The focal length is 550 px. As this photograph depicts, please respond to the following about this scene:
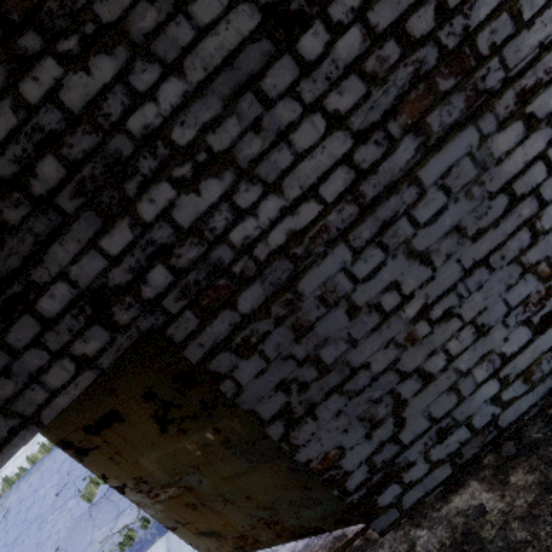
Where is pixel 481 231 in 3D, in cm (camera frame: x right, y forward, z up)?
(199, 579, 40)

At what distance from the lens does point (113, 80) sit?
4.55m

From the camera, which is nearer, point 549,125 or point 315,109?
point 315,109

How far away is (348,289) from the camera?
18.2 feet

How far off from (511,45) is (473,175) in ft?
3.62

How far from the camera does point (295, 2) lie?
4808 mm

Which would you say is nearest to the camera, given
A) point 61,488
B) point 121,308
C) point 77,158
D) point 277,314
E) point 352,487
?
point 77,158

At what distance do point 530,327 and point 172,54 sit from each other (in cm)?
455

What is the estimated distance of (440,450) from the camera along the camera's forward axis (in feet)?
20.9

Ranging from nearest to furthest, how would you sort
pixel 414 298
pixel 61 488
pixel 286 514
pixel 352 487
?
pixel 414 298 → pixel 352 487 → pixel 286 514 → pixel 61 488

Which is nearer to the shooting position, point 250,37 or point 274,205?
point 250,37

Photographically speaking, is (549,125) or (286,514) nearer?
(549,125)

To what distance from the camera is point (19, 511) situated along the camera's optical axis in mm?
15825

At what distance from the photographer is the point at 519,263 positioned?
6000 millimetres

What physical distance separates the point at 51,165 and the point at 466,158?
3744mm

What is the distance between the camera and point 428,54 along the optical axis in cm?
522

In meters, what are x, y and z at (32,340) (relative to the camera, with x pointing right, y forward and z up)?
(-2.24, 4.83, -0.59)

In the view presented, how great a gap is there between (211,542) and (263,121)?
590 centimetres

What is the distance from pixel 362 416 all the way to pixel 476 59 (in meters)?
3.53

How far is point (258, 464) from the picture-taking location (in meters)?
6.45

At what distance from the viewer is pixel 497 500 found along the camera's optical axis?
19.6 feet

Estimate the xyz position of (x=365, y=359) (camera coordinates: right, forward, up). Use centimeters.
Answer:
(91, 581, -89)

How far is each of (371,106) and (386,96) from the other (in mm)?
158
